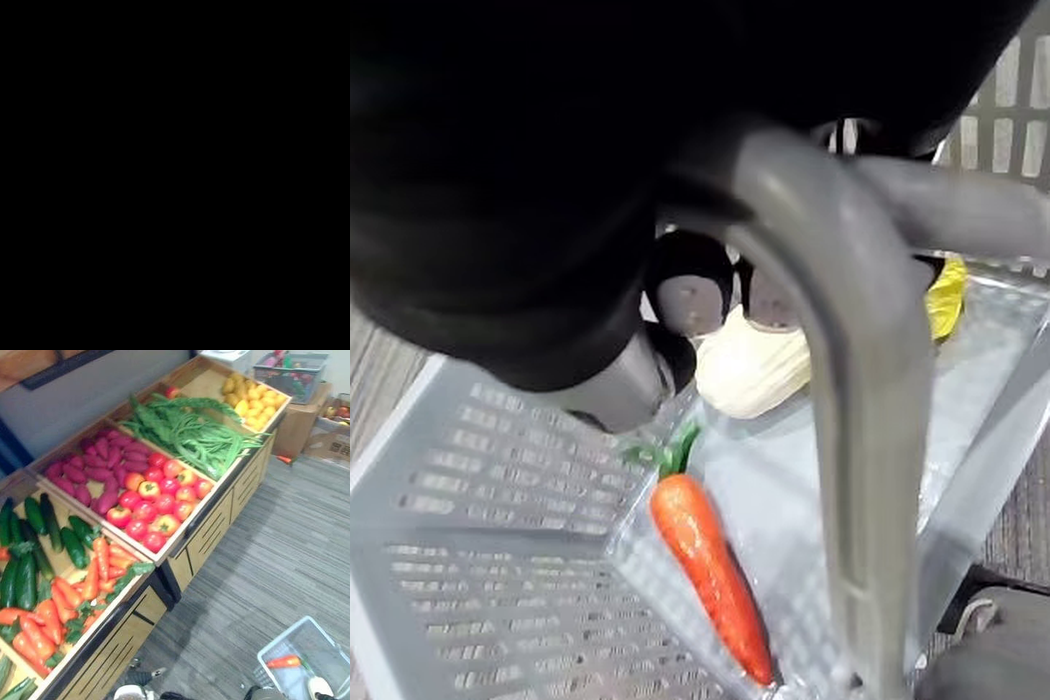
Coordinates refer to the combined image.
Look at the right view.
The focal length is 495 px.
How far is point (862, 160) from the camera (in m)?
0.066
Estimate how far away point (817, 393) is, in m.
0.072
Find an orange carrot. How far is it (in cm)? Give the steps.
Position in the image: (709, 569)
Endpoints: (696, 592), (740, 568)
Size in the image = sqrt((740 - 696)^2 + (592 - 568)^2) = 50 px
Actual size ≈ 3.5 cm
Distance = focal length * actual size / size in the image = 495 * 3.5 / 50 = 34.6 cm
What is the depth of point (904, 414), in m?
0.064
